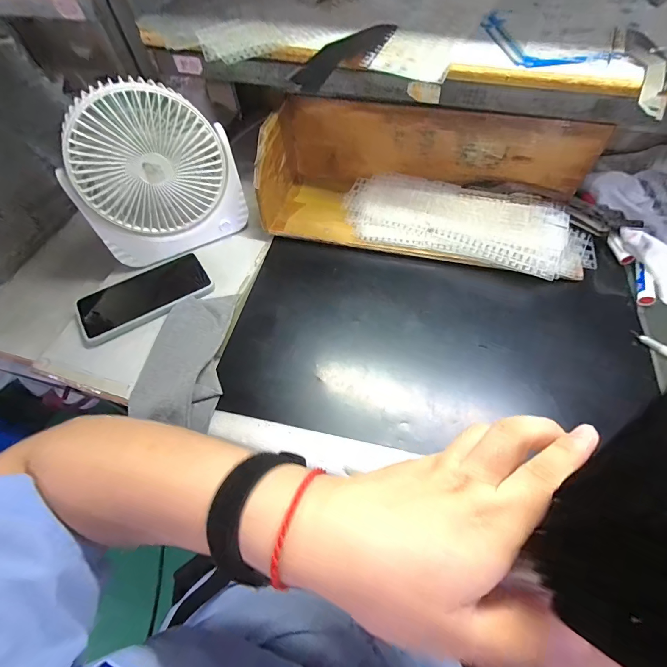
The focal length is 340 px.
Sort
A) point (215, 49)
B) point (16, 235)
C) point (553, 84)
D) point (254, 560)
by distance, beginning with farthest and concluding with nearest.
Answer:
point (16, 235)
point (215, 49)
point (553, 84)
point (254, 560)

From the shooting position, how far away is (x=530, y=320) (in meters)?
0.409

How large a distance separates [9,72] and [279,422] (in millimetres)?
646

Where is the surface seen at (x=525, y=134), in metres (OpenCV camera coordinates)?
(0.255, -0.264, 0.451)

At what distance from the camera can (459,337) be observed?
40.3 cm

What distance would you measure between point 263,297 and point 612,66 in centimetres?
42.9

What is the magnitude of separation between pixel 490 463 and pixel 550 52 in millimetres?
407

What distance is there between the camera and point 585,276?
444 mm

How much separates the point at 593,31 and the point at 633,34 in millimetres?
36

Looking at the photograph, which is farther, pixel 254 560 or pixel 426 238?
pixel 426 238

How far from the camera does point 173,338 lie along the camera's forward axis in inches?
15.99

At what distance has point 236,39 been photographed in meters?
0.393

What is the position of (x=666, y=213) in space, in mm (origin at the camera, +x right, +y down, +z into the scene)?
(464, -167, 473)

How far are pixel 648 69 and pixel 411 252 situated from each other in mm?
272

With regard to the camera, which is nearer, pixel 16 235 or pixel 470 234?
pixel 470 234

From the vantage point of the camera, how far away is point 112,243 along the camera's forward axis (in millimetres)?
434

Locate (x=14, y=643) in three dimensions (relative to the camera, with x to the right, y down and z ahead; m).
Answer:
(-0.159, 0.154, 0.169)

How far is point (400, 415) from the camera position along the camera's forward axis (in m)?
0.353

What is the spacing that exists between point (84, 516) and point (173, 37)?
0.504m

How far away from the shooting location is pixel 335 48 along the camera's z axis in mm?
374

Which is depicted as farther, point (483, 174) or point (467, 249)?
point (483, 174)

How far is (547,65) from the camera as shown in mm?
329

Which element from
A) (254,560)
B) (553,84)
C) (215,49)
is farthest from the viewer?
(215,49)
